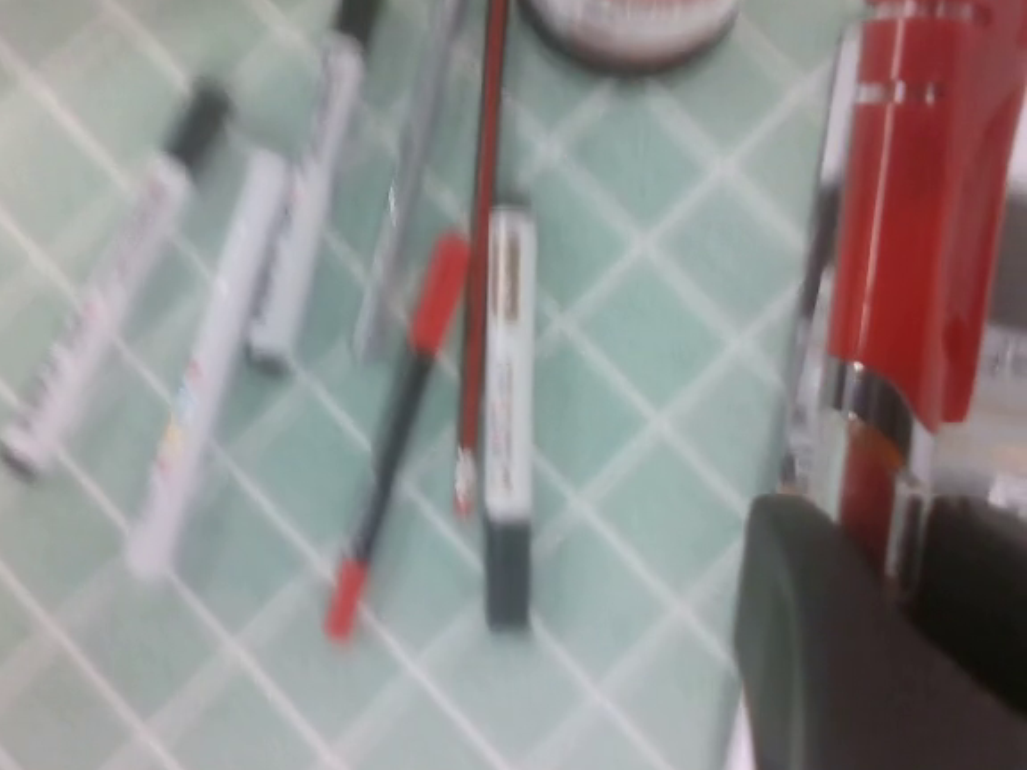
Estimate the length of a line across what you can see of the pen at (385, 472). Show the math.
Physical size ≈ 14.9 cm
Edges: (334, 639), (459, 236)
Size in pixels = sqrt((459 - 334)^2 + (639 - 236)^2) = 422 px
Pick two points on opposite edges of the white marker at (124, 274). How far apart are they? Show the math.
Physical size ≈ 15.2 cm
Edges: (17, 469), (224, 95)
Size in pixels = sqrt((224 - 17)^2 + (469 - 95)^2) = 427 px
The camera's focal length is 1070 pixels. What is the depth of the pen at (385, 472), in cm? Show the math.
Depth = focal length * physical size / size in pixels = 1070 * 14.9 / 422 = 37.8 cm
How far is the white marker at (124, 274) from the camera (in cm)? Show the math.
Depth = focal length * physical size / size in pixels = 1070 * 15.2 / 427 = 38.1 cm
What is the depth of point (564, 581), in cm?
37.7
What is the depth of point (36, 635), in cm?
37.4
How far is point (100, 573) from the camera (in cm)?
37.8
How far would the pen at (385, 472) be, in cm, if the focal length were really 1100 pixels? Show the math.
Depth = focal length * physical size / size in pixels = 1100 * 14.9 / 422 = 38.8 cm
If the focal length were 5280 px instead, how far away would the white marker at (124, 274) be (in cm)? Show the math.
Depth = focal length * physical size / size in pixels = 5280 * 15.2 / 427 = 188.0 cm
